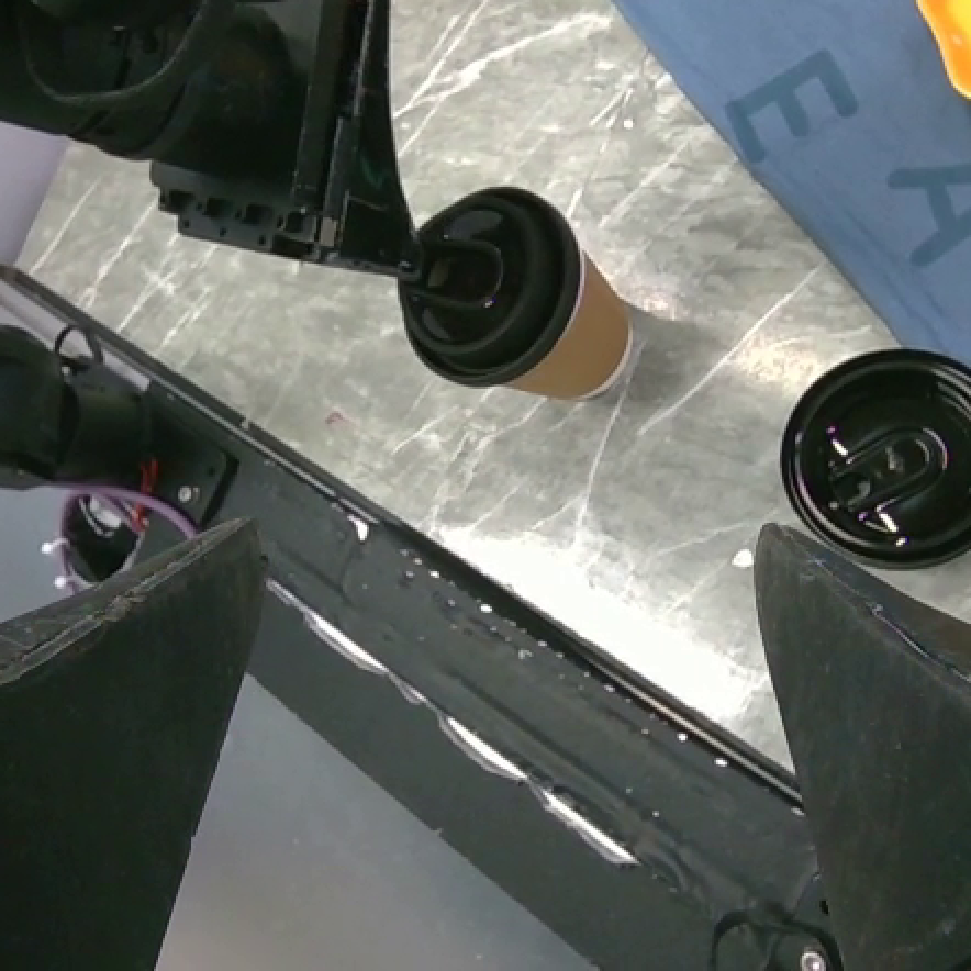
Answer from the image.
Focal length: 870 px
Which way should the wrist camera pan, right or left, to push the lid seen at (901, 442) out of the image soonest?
left
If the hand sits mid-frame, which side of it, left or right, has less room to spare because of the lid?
right
